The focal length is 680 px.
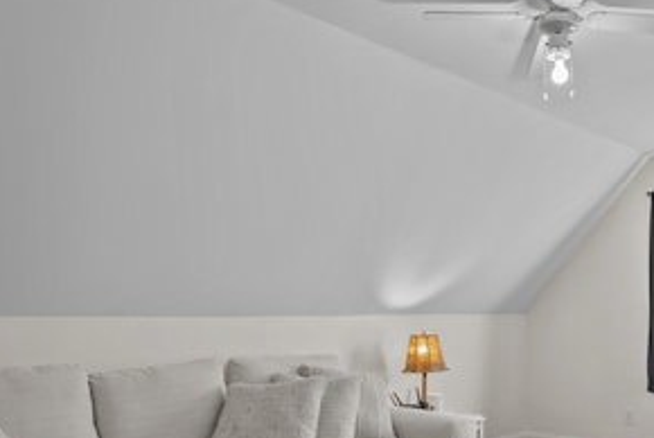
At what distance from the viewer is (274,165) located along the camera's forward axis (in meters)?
3.60

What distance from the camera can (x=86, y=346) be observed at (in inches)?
148

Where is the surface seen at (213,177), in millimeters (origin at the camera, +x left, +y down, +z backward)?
(507, -181, -3509)

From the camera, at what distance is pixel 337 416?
3.45m

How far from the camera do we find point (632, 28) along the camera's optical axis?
2633 millimetres

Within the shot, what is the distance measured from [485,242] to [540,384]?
1713 mm

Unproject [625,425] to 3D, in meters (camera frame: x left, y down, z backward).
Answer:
(-2.35, 1.63, -4.93)

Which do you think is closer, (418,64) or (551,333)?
(418,64)

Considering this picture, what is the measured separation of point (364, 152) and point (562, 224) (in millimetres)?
2144

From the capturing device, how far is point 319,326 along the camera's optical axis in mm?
4594

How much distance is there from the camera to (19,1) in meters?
2.65

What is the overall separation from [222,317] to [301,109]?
143 cm

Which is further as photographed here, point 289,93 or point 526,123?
point 526,123

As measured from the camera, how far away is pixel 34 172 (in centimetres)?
314

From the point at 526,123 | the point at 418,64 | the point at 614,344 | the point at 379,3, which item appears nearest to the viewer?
the point at 379,3

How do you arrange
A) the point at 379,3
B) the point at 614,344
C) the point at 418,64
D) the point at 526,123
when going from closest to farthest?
the point at 379,3 < the point at 418,64 < the point at 526,123 < the point at 614,344

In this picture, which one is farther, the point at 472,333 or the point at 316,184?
the point at 472,333

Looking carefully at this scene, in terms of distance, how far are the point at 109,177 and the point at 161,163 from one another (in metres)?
0.22

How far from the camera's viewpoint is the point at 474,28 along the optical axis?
2.98 metres

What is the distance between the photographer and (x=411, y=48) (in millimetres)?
3305

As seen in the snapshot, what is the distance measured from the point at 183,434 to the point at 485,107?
2.35 metres

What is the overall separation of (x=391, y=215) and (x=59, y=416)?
6.61 feet

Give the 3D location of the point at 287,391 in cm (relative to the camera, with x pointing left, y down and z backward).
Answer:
(18, 86, -344)
